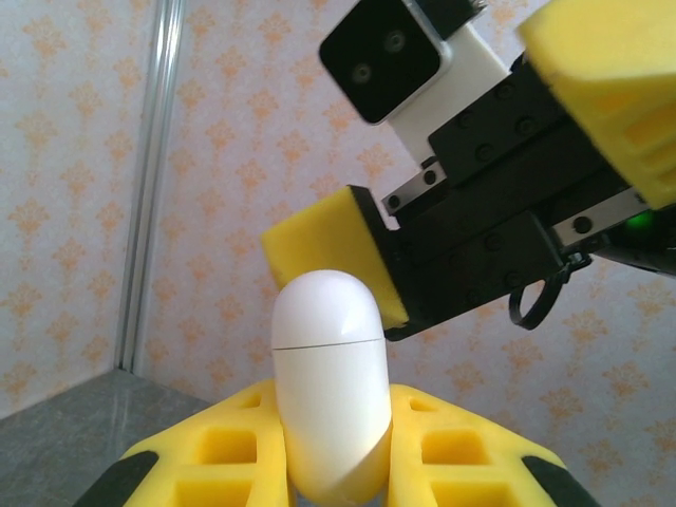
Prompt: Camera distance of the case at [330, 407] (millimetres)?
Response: ~68 millimetres

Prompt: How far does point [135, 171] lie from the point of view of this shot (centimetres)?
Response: ~75.1 centimetres

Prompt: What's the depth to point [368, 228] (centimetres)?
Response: ~14.8 centimetres

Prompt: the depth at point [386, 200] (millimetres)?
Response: ~185 millimetres

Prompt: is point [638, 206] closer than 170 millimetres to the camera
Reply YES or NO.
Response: YES

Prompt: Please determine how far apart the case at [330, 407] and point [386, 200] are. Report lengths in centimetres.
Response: ~13.0 centimetres

